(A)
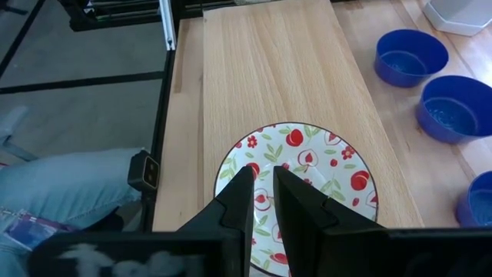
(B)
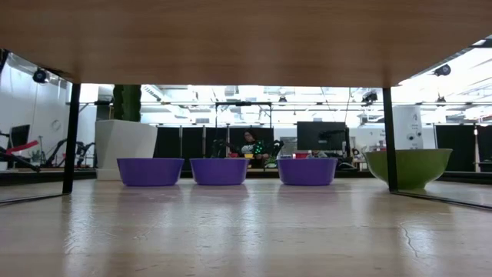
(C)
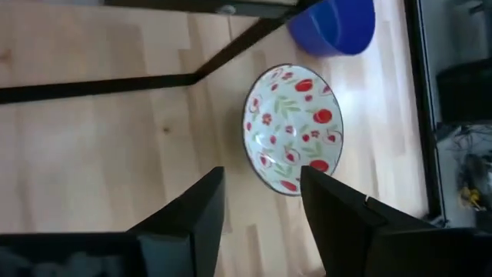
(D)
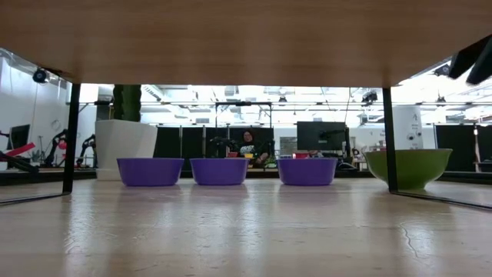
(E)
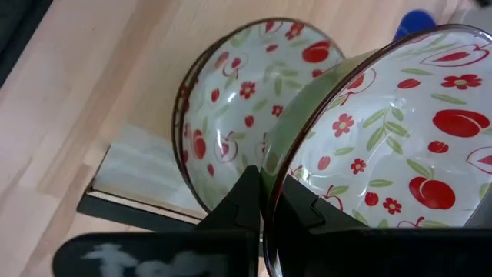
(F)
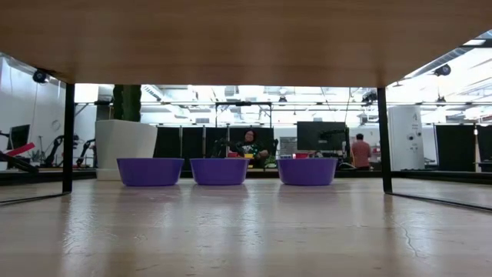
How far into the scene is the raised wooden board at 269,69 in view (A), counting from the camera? about 32.0 cm
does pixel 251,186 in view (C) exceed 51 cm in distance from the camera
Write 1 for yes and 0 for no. 0
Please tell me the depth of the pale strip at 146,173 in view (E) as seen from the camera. about 17.8 cm
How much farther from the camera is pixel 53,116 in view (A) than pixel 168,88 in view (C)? 131.5 cm
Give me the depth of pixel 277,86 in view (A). about 30.7 cm
